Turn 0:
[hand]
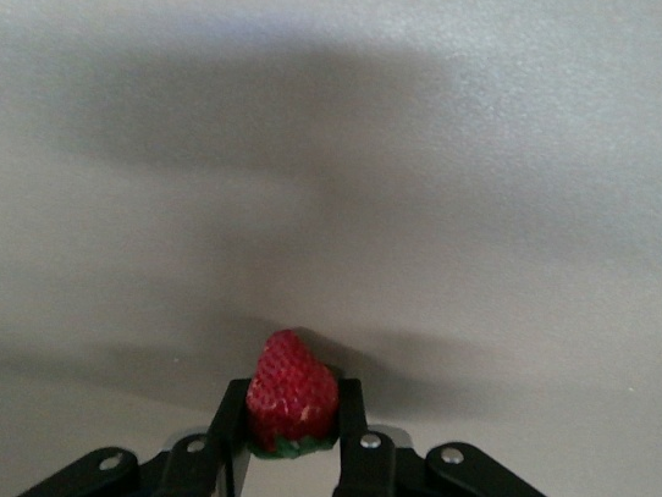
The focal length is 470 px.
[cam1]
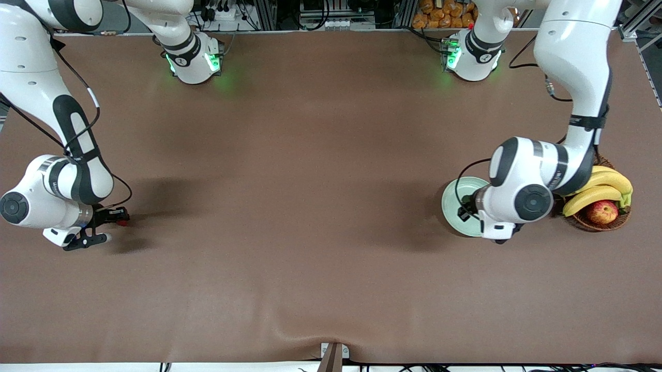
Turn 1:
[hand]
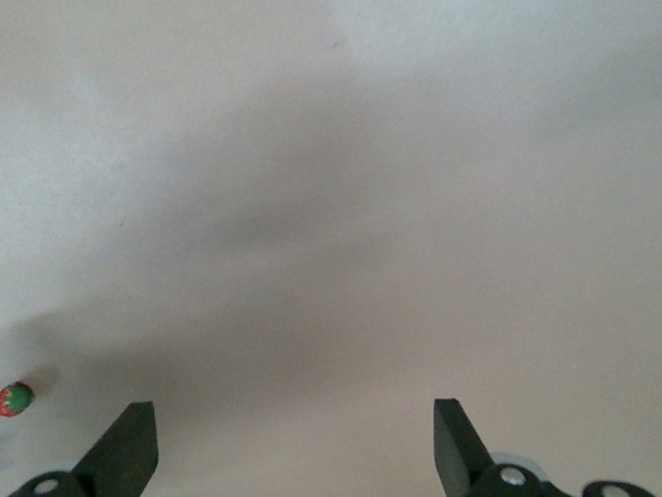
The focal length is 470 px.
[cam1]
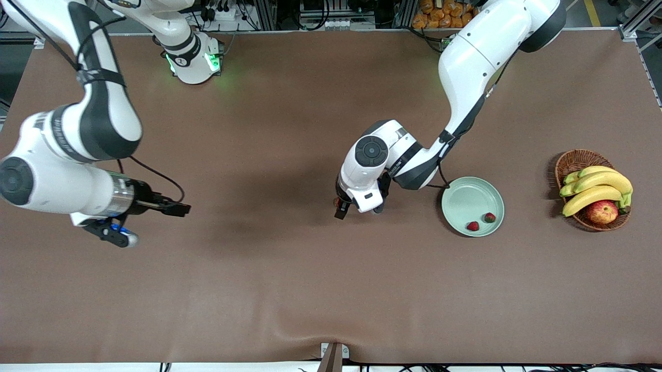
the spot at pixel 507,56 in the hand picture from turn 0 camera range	0.12 meters
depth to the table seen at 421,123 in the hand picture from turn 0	0.13 meters
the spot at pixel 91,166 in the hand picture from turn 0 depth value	0.14 meters
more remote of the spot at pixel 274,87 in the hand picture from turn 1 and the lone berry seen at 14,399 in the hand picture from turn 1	the lone berry seen at 14,399 in the hand picture from turn 1
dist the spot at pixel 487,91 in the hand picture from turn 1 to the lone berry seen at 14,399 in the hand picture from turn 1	0.56 meters
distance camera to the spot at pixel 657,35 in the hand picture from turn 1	0.33 meters
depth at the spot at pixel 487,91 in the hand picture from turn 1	0.35 meters
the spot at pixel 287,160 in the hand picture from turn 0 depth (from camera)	0.13 meters
